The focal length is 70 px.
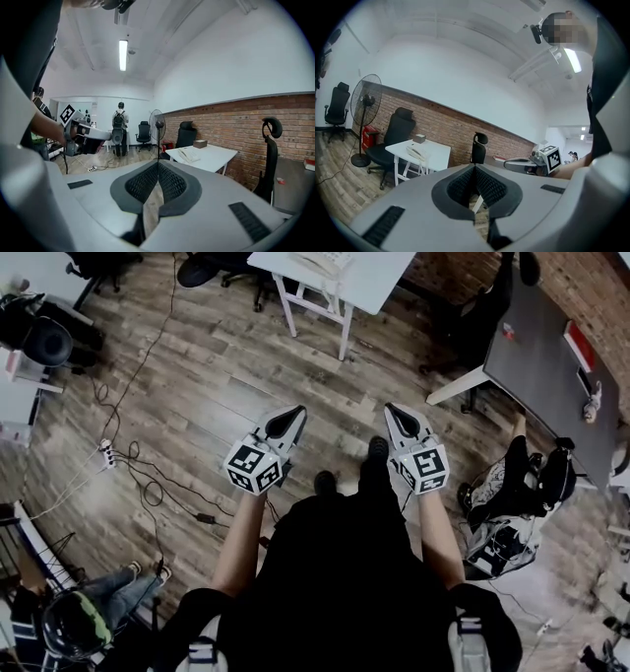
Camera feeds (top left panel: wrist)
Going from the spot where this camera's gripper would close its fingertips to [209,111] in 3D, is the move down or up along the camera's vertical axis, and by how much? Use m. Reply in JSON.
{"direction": "up", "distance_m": 0.279}

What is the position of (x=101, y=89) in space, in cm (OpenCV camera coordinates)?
(-246.0, -153.3, 260.7)

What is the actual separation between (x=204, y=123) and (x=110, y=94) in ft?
11.47

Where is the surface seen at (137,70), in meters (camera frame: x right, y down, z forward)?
(-0.867, -2.232, 2.641)

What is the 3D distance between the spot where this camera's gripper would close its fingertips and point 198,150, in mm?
1020

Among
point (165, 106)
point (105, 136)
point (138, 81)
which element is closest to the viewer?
point (105, 136)

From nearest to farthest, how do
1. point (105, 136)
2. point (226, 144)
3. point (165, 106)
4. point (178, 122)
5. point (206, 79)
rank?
point (105, 136), point (226, 144), point (206, 79), point (178, 122), point (165, 106)

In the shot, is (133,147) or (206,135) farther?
(133,147)

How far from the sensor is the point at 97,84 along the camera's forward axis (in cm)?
251.0

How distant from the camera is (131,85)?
3079 millimetres

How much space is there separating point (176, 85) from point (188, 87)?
472 millimetres

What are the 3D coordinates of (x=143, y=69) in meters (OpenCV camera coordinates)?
(-0.635, -2.222, 2.624)

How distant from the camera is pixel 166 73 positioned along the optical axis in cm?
232.2

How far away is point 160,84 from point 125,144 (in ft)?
8.28

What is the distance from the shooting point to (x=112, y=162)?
1.70 metres

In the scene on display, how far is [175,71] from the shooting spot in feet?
6.00

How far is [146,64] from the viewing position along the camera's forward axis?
7.555 ft

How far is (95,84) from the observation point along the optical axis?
2480 mm

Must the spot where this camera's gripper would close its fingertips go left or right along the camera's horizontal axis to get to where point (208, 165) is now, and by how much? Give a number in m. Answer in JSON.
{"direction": "right", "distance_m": 0.435}

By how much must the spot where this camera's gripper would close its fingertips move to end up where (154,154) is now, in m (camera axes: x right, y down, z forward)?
(-0.127, 0.992, 2.401)

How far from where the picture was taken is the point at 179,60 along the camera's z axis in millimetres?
1630

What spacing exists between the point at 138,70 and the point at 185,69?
209.7cm

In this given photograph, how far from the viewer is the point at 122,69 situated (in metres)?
2.08

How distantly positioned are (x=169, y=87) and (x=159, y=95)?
0.73 metres

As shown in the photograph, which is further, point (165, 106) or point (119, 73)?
point (119, 73)

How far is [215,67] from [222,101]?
572 mm

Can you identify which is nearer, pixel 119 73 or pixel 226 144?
pixel 226 144
